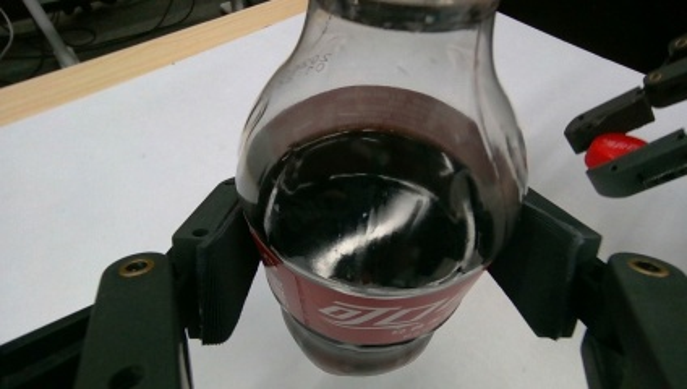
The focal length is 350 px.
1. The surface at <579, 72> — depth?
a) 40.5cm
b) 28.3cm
a
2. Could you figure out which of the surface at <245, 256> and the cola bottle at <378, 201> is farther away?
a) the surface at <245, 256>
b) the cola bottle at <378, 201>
a
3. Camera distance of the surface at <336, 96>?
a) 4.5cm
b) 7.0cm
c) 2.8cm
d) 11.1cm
b
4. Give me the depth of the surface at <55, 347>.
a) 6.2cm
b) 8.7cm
a
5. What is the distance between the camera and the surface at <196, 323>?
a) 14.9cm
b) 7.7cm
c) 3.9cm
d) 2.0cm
b
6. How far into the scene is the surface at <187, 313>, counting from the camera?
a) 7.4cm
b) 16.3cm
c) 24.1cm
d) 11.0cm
a
